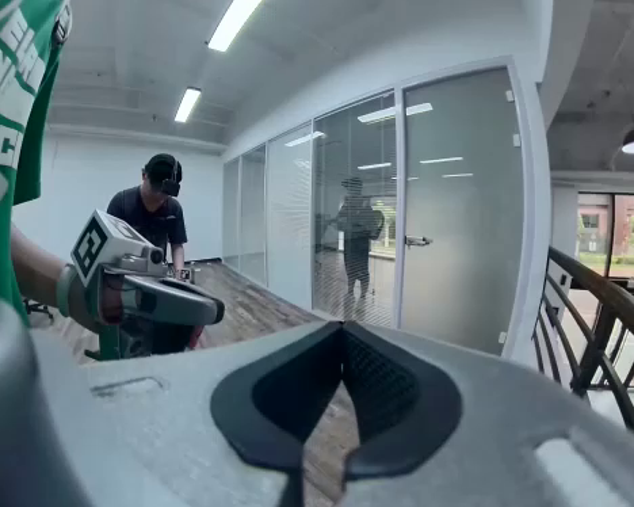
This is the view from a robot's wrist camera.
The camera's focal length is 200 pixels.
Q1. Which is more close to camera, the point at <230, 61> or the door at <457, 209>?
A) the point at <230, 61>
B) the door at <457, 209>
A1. B

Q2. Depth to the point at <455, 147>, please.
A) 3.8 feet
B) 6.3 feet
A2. A

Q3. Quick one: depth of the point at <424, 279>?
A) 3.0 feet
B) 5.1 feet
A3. B

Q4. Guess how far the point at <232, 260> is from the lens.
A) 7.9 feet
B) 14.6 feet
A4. B

